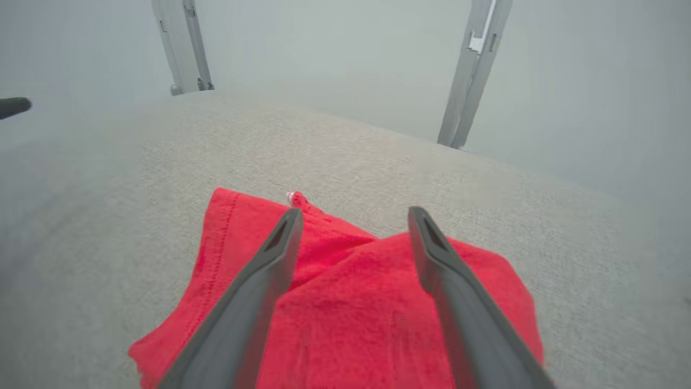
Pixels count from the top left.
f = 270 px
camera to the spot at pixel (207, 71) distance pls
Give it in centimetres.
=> Approximately 101.3 cm.
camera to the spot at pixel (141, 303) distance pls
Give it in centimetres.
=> Approximately 19.5 cm.
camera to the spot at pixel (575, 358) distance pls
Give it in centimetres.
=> Approximately 16.7 cm.
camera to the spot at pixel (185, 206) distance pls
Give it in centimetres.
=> Approximately 27.0 cm.
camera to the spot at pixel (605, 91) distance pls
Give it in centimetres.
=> Approximately 49.6 cm.
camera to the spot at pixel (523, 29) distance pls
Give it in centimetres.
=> Approximately 51.9 cm.
